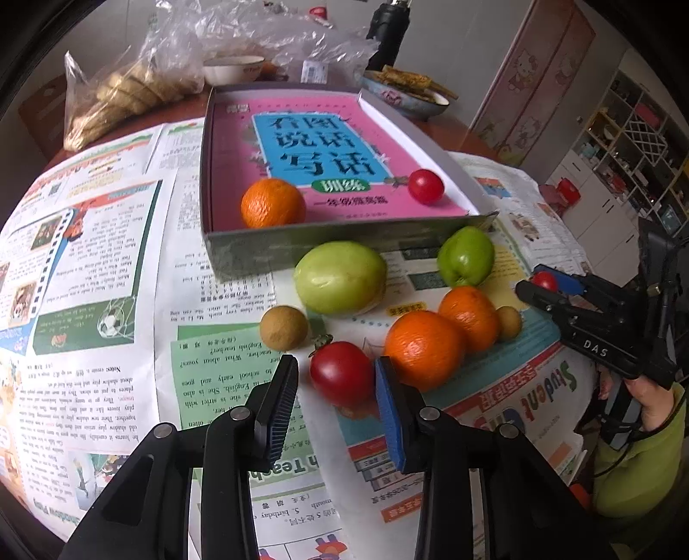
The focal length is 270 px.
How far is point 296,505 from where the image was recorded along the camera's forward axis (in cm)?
9.6

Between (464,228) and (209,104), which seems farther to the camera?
(209,104)

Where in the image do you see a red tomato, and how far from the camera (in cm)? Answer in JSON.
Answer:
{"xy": [342, 373], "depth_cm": 11.2}

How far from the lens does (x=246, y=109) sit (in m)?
0.268

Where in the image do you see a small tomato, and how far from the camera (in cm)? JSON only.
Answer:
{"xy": [425, 185], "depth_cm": 19.9}

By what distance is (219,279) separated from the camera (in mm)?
151

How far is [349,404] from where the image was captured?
0.381ft

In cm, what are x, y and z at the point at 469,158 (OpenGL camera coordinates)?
(21.0, 21.9, -35.2)

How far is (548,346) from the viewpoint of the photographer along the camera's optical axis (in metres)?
0.182

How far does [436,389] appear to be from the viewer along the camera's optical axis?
0.143m

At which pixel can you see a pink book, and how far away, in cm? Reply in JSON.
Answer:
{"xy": [327, 151], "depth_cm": 23.5}

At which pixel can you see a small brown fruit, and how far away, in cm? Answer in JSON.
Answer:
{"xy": [509, 321], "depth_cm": 15.8}

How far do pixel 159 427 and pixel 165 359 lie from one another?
6.3 cm

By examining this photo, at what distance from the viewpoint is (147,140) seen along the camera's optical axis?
0.726 ft

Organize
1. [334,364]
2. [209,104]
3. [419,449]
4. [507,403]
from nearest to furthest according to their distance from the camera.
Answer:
[419,449]
[334,364]
[507,403]
[209,104]

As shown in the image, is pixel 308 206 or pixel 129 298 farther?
pixel 308 206

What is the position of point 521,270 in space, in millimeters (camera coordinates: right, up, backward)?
(188, 25, -228)

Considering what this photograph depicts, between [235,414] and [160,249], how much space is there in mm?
135

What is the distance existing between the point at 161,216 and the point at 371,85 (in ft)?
1.342

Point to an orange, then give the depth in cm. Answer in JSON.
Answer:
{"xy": [272, 203], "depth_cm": 13.6}

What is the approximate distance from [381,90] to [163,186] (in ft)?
1.250

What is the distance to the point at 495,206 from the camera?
195mm

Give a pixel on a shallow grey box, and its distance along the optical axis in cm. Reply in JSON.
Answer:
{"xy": [344, 231], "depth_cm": 14.7}
